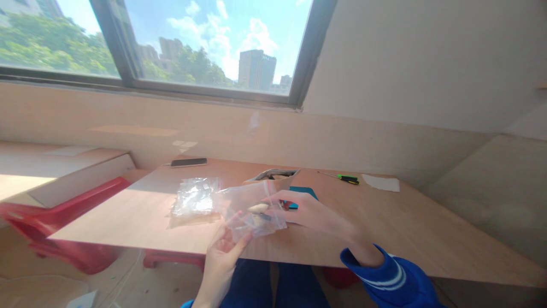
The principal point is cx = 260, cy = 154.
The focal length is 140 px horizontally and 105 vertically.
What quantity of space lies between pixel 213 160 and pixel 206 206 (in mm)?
375

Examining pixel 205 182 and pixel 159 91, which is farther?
pixel 159 91

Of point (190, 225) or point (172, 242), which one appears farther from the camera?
point (190, 225)

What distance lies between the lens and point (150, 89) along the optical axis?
1.896 feet

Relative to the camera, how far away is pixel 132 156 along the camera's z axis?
769 millimetres

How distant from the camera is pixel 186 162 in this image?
0.681 metres

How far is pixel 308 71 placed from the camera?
0.513 meters

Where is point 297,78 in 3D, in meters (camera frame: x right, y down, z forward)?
(0.143, -0.396, 0.533)

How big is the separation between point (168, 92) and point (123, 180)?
0.648m

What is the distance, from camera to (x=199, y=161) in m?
0.701

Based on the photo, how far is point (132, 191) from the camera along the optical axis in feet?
1.530

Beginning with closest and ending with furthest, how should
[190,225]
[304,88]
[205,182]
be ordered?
1. [190,225]
2. [205,182]
3. [304,88]

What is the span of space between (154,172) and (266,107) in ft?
2.041

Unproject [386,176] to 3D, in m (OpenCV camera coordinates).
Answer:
(0.673, 0.153, 0.731)

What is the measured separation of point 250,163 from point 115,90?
740 millimetres

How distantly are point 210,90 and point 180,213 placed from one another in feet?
1.974

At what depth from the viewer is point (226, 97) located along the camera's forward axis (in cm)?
58.1

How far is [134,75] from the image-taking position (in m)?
0.562

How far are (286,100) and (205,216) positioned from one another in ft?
2.080

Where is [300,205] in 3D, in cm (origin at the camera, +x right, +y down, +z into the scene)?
(6.5, 11.1, 22.6)

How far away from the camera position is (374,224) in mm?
433

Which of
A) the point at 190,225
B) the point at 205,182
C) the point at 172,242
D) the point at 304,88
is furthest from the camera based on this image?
the point at 304,88

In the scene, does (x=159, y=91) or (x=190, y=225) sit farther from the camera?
(x=159, y=91)
